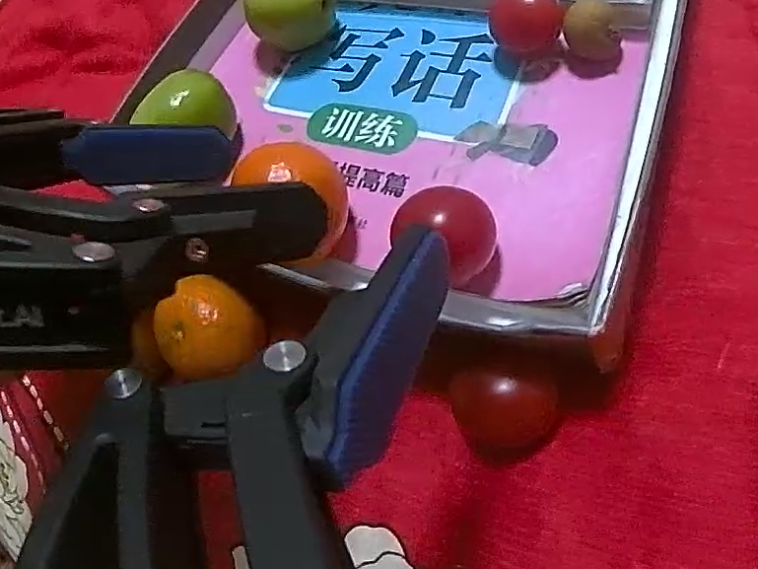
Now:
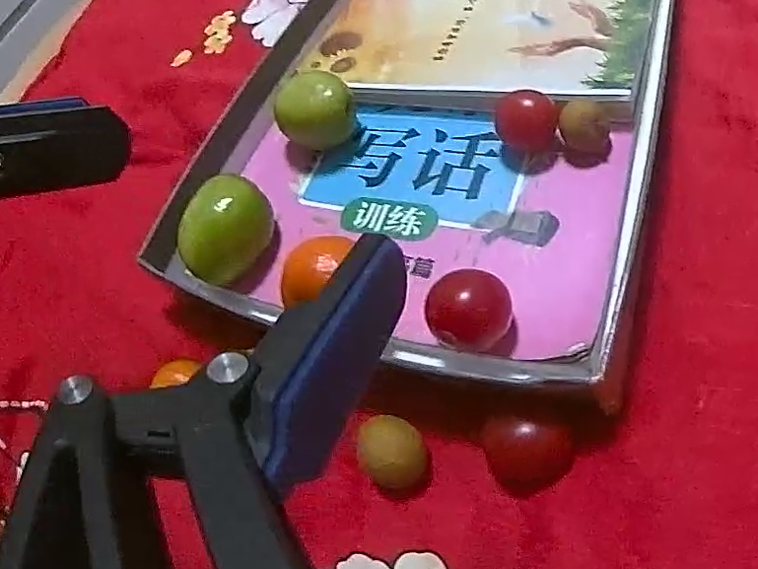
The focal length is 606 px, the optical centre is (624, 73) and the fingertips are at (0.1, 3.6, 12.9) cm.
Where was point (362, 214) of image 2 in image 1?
[332, 121]
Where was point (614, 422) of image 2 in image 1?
[611, 380]
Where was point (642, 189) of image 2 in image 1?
[656, 111]
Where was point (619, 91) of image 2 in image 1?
out of view
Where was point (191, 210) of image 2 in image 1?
[145, 103]
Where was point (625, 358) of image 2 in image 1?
[629, 303]
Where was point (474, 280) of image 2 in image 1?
[453, 200]
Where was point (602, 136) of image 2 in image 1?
[613, 43]
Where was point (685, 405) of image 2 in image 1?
[702, 365]
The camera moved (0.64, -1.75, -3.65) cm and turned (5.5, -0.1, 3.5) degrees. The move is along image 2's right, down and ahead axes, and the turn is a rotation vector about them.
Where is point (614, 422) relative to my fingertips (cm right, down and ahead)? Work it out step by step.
Match in image 1: (611, 380)
Lens distortion: too large to triangulate
Depth ≈ 18.3 cm
Right of the camera ≈ -0.3 cm
Down from the camera ≈ 11.9 cm
Offset = (right, down, depth) - fingertips = (-0.3, 11.9, 18.3) - (0.1, 3.6, 12.9) = (-0.4, 8.3, 5.4) cm
Would closing now pinch that exact spot? no
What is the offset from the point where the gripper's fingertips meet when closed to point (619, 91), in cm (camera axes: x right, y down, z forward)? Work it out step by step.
Match in image 1: out of view, so can't triangulate
Depth ≈ 28.2 cm
Right of the camera = (x - centre x) * depth / focal length = (619 - 624) * 28.2 / 606 = -0.2 cm
Down from the camera = (y - centre y) * depth / focal length = (91 - 73) * 28.2 / 606 = 0.8 cm
Offset = (right, down, depth) - fingertips = (-0.2, 0.8, 28.2) - (0.1, 3.6, 12.9) = (-0.3, -2.8, 15.3) cm
Would closing now pinch that exact spot? no
